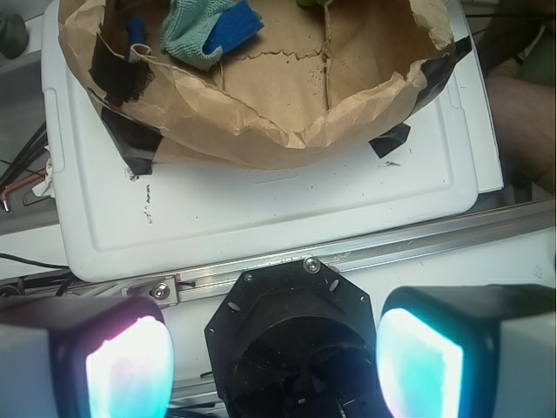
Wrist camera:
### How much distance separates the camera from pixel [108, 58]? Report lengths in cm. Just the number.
11.8

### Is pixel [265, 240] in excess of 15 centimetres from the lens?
yep

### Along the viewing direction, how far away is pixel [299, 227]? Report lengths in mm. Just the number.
241

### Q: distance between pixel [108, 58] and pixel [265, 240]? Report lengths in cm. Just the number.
16.5

